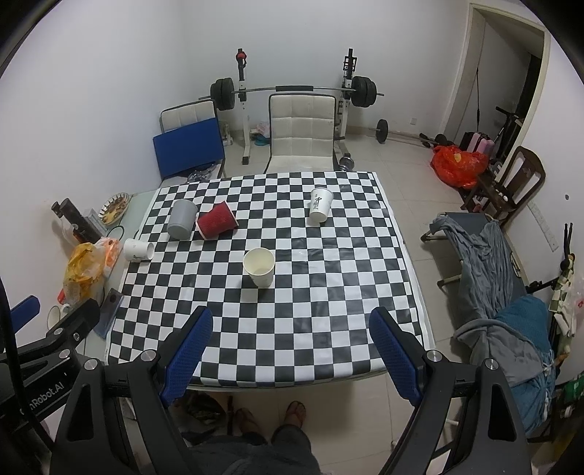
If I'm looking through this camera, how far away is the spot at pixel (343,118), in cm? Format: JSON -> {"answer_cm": 205.9}
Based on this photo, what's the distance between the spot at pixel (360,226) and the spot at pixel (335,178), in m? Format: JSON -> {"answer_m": 0.245}
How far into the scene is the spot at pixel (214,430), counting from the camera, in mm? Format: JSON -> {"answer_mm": 852}
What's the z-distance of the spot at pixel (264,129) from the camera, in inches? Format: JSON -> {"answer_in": 88.0}
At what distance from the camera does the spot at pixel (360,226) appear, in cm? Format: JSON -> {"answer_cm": 69.6}
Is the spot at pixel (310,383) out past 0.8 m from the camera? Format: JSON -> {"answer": false}
